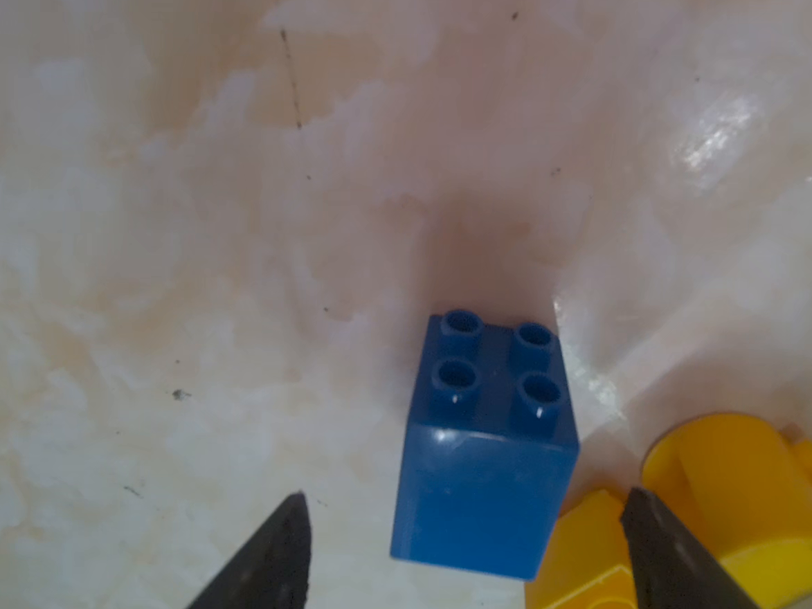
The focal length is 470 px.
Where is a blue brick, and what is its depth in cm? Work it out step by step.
Location: (491, 452)
Edge pixels: (406, 430), (576, 458)
Apparent size = √((576 − 406)² + (458 − 430)²) = 172 px
Actual size ≈ 3.2 cm
Distance from the camera = focal length × actual size / apparent size = 470 × 3.2 / 172 = 8.7 cm
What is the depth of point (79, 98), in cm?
9.4
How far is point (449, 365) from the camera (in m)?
0.09
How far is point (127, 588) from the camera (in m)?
0.17
